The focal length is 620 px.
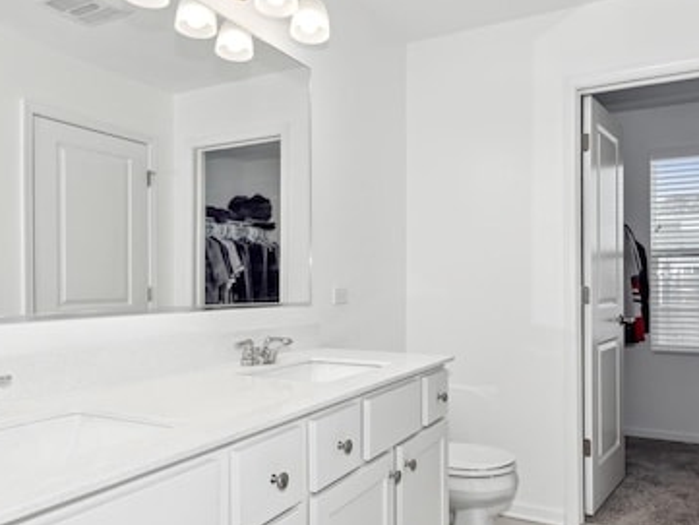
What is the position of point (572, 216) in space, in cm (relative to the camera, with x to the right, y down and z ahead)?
(104, -21, 289)

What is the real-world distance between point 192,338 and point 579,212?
1.96m

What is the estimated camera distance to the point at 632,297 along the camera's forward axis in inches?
167

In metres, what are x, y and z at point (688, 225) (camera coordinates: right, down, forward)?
(2.34, -0.25, 4.28)

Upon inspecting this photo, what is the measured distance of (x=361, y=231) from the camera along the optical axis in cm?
281

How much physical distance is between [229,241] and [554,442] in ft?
6.07

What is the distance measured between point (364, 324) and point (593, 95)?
5.43 ft

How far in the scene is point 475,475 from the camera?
234 cm

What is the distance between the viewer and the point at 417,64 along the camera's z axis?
130 inches

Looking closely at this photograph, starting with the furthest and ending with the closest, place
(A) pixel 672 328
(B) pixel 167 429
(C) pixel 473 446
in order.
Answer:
(A) pixel 672 328, (C) pixel 473 446, (B) pixel 167 429

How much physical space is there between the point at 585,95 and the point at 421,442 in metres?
1.94

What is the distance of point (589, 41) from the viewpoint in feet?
9.53

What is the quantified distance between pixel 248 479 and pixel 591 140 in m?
2.49

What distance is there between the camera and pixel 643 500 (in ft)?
10.4

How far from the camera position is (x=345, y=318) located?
8.76ft

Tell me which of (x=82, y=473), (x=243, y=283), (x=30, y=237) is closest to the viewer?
(x=82, y=473)

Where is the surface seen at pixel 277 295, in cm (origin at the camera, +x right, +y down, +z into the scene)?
(-26, 12, 227)

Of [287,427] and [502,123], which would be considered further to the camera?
[502,123]

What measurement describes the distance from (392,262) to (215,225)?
1.30m

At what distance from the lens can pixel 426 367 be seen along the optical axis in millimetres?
1955

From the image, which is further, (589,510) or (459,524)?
(589,510)

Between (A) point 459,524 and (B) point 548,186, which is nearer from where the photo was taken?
(A) point 459,524

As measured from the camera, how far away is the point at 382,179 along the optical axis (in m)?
3.03
